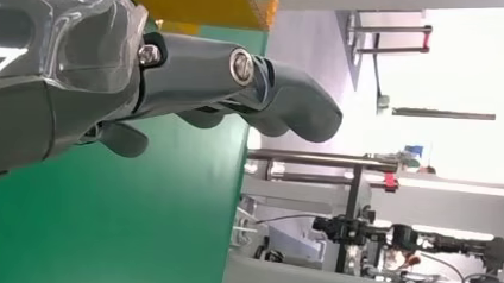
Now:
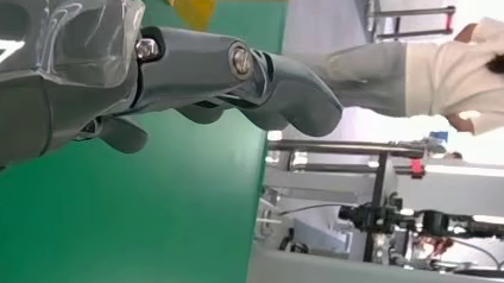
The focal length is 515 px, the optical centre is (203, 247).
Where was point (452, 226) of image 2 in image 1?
[420, 241]
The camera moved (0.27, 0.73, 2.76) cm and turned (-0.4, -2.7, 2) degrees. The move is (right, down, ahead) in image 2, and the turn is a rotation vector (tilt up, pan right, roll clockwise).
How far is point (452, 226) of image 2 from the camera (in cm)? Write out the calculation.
Match in image 1: (420, 241)
Lens distortion: small
Corrected for the turn = (420, 241) rotated by (0.4, 2.7, -2) degrees = (449, 229)
Shift in x = 449 − 452 = -3 px, too small to triangulate
Depth by eye ≈ 158.5 cm
